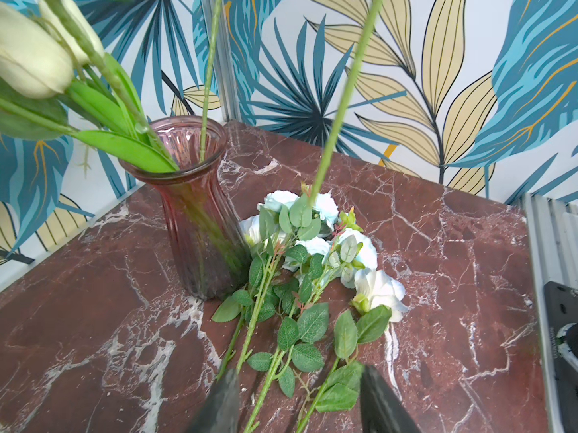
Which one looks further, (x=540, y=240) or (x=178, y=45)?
(x=178, y=45)

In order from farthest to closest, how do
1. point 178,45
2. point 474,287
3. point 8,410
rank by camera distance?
1. point 178,45
2. point 474,287
3. point 8,410

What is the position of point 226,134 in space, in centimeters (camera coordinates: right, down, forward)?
(-6.3, -7.8, 27.9)

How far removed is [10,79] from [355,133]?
1.933 feet

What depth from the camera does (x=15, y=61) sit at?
16.0cm

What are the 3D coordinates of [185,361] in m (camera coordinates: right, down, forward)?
(-0.129, 0.171, 0.338)

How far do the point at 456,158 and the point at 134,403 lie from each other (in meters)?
0.676

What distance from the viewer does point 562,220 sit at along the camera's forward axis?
0.490 meters

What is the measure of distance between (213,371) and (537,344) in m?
0.430

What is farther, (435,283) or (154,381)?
(435,283)

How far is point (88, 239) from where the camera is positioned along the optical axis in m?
0.470

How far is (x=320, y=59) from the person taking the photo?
1.903ft

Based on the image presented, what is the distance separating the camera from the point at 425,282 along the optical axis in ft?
1.340

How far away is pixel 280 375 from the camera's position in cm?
30.7

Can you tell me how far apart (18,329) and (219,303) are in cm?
26.2

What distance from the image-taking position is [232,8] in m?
0.611

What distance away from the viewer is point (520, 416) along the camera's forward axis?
0.954 feet
